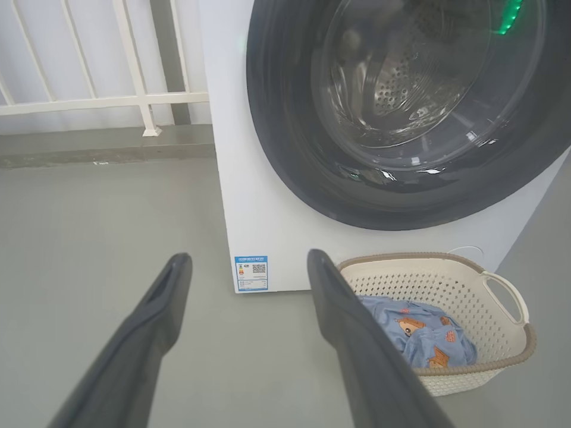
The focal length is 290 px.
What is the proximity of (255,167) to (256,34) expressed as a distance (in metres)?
0.180

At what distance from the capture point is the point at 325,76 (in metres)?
0.401

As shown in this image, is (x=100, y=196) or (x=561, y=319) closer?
(x=561, y=319)

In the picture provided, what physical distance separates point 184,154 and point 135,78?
0.315 meters

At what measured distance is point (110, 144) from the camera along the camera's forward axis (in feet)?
3.552

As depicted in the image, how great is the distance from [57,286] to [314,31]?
72.9 cm

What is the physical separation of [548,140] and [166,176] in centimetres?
100.6

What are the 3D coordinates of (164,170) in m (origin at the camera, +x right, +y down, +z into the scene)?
(-0.459, -0.164, 1.074)

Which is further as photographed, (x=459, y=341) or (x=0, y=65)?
(x=0, y=65)

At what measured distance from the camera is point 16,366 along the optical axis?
1.555 feet

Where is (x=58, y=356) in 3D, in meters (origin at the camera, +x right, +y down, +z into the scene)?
(-0.415, 0.263, 0.496)

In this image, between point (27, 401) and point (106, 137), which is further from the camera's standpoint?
point (106, 137)

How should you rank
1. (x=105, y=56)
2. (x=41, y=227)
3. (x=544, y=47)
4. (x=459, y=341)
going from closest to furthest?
(x=544, y=47) → (x=459, y=341) → (x=41, y=227) → (x=105, y=56)

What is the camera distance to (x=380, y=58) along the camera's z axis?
422 mm

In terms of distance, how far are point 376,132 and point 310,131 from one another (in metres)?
0.126

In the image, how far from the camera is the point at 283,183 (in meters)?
0.463

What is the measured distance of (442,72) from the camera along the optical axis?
17.49 inches

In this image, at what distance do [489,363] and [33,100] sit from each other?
4.965ft

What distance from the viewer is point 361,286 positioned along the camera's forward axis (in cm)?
58.7

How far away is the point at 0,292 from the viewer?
1.947 ft

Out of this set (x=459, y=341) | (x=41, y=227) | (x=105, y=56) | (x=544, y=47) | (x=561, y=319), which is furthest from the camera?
(x=105, y=56)

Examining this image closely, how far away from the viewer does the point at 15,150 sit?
1.012 m

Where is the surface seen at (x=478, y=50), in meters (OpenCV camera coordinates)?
(0.273, -0.231, 0.426)
